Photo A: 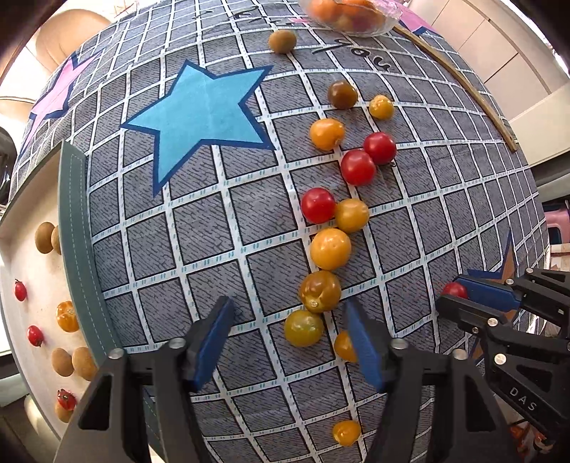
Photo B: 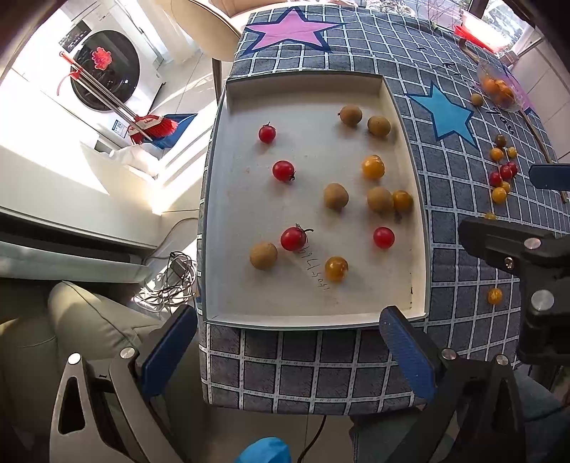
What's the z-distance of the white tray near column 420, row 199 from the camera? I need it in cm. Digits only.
18.3
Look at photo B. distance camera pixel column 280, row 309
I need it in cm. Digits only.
21.4
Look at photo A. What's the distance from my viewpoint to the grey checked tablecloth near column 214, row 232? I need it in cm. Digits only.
12.9
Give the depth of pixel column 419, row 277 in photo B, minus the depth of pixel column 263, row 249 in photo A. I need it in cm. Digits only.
6.0
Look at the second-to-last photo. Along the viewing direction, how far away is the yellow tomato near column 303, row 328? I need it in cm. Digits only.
11.5
